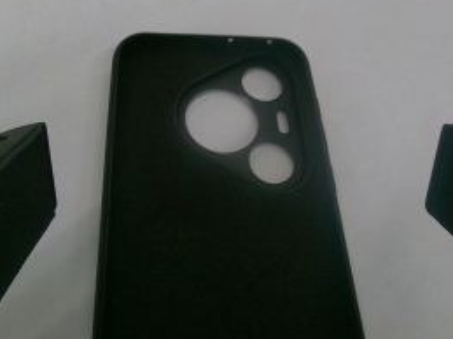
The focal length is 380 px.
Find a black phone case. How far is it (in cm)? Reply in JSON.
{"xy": [223, 259], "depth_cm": 12.7}
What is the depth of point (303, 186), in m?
0.14
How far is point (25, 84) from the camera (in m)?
0.15
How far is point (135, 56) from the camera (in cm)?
16.0
